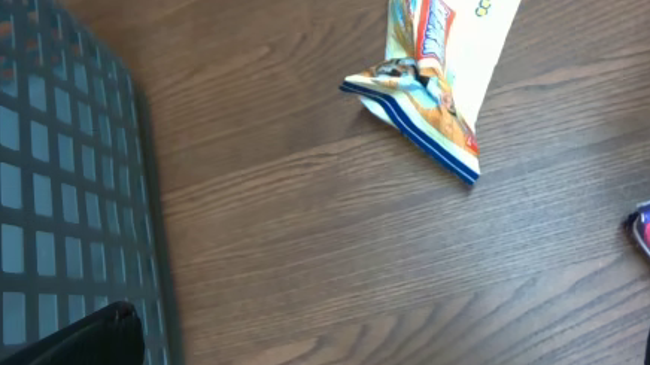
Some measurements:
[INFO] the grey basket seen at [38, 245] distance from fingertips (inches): 10.4
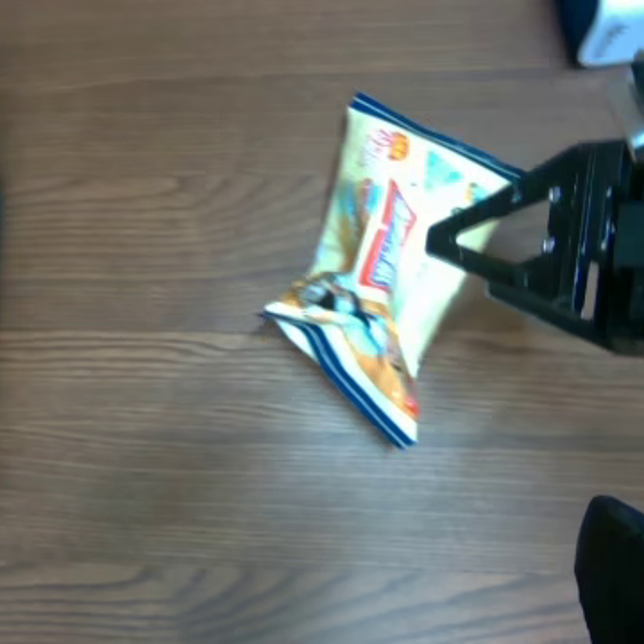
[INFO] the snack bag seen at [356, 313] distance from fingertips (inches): 10.7
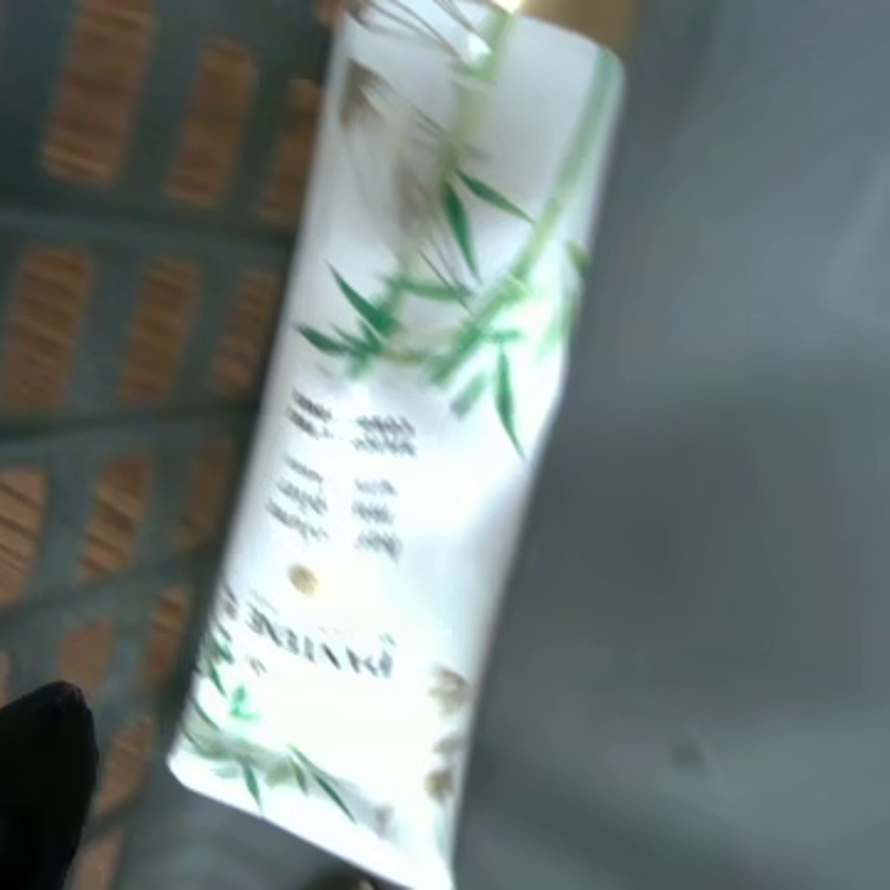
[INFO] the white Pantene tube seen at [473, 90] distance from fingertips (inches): 3.7
